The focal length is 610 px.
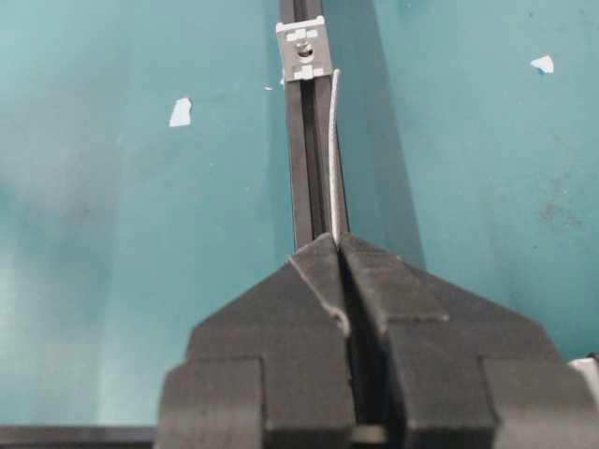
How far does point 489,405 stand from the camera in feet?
0.239

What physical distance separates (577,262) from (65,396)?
20.4 cm

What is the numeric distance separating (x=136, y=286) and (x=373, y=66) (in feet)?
0.520

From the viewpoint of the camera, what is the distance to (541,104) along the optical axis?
10.86 inches

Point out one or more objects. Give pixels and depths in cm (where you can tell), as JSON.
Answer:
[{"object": "black rail", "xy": [302, 168], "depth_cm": 23.0}, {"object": "metal fitting", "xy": [304, 51], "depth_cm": 24.4}, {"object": "wire", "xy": [335, 149]}]

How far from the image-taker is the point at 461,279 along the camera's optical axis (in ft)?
0.774

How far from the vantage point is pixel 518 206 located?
0.818 feet

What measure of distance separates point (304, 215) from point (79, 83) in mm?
186

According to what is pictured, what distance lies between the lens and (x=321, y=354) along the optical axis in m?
0.080

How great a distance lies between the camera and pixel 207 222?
0.270m

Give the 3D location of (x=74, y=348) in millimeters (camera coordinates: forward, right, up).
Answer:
(247, -90, -47)

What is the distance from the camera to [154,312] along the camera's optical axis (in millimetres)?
249

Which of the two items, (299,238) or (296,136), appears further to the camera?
(296,136)

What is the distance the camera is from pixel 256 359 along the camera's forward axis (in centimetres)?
7.9

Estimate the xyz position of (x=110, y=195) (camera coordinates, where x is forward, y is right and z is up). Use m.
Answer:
(0.287, -0.087, 0.018)

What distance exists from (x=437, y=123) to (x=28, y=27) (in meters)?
0.258

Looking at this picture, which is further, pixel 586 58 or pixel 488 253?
pixel 586 58

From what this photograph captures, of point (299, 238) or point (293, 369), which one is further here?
point (299, 238)
